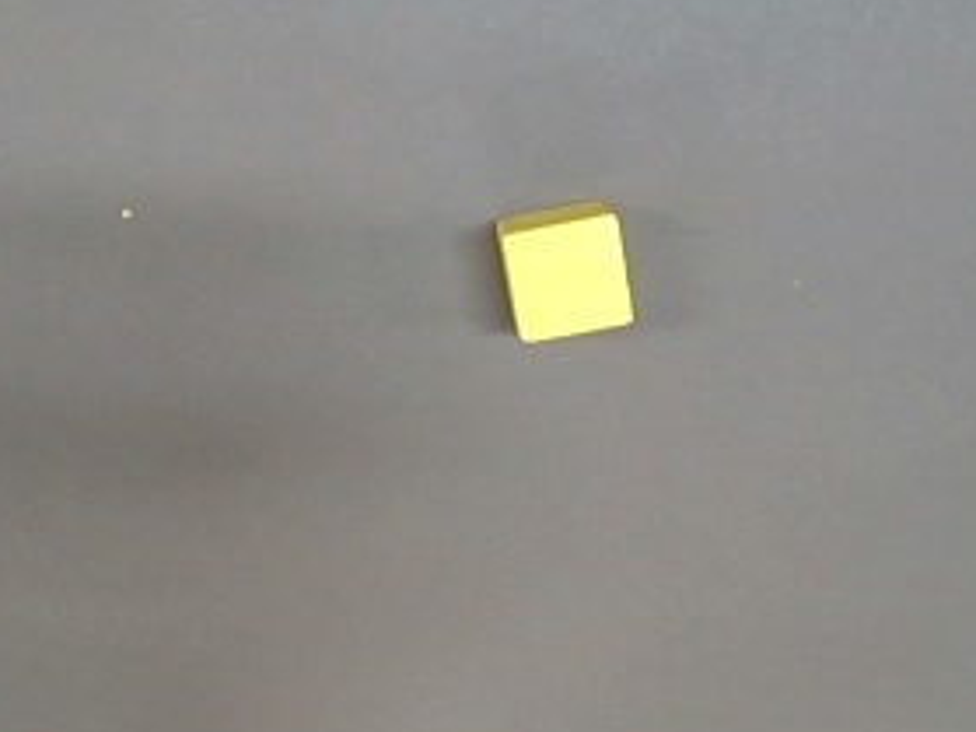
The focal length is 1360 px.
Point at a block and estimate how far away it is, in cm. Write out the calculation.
Pixel: (564, 278)
Opposite edges: (553, 208), (579, 335)
Size in the image = √((579 - 553)² + (335 - 208)²) = 130 px
True size ≈ 5.6 cm
Depth = focal length × true size / size in the image = 1360 × 5.6 / 130 = 58.6 cm
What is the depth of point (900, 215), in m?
0.621
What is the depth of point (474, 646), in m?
0.672
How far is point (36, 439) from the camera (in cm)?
64.9
